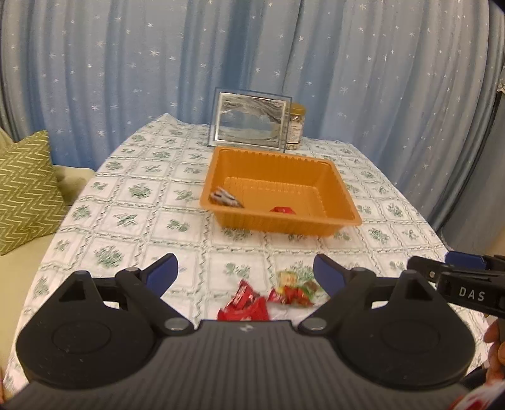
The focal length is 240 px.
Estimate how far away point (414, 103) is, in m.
0.781
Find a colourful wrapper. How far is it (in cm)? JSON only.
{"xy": [296, 289], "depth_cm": 29.2}
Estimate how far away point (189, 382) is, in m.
0.039
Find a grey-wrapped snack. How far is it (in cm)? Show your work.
Pixel: (224, 197)
Edges: (211, 192), (242, 205)
Span in pixels = √((242 - 211)² + (205 - 192)²) = 34 px
Real span ≈ 5.2 cm
Depth = focal length × real span / span in pixels = 240 × 5.2 / 34 = 36.7 cm
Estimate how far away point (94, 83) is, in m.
0.681
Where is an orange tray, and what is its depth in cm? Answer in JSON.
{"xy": [340, 195], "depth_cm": 43.4}
